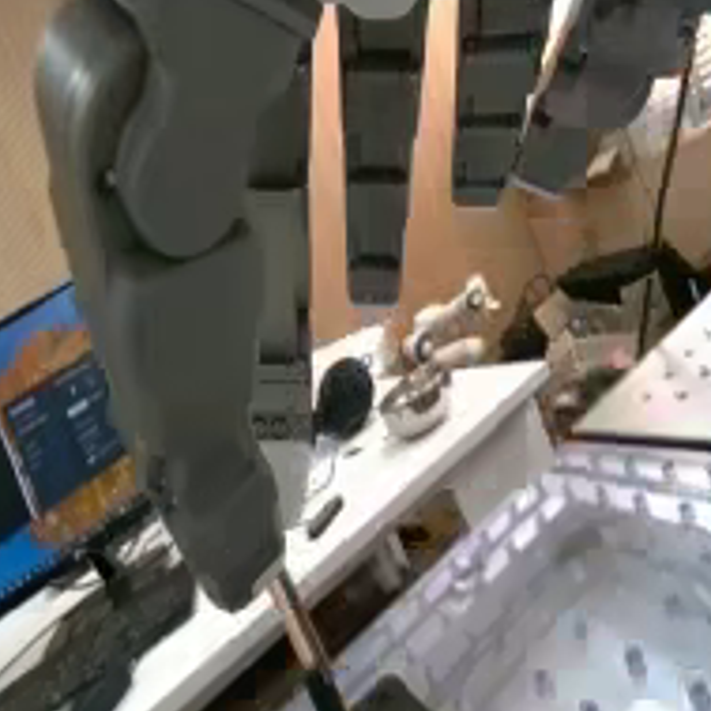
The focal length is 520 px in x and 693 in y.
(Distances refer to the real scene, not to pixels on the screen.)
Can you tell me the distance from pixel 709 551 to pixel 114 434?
82.6 cm

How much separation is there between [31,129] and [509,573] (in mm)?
2700

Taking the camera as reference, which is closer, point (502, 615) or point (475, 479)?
point (502, 615)

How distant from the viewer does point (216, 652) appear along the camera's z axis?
1.726ft

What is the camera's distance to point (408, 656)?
257mm

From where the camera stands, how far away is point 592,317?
7.790ft

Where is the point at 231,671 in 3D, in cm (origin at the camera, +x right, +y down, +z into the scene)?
(-13.2, 25.3, 53.8)

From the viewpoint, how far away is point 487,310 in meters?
2.723

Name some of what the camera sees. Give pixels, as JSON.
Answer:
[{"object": "clear container", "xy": [509, 569]}]

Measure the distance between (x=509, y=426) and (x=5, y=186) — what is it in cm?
243.3

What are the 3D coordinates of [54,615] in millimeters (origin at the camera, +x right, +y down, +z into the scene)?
(-568, 369, 954)

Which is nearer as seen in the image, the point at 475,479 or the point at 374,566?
the point at 475,479

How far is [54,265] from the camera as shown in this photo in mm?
2301

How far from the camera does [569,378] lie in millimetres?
2056

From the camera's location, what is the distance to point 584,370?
2.042 m

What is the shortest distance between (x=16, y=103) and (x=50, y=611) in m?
2.015

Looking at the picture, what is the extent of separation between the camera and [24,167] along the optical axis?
228.8cm

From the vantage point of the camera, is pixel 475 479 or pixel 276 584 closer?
pixel 276 584
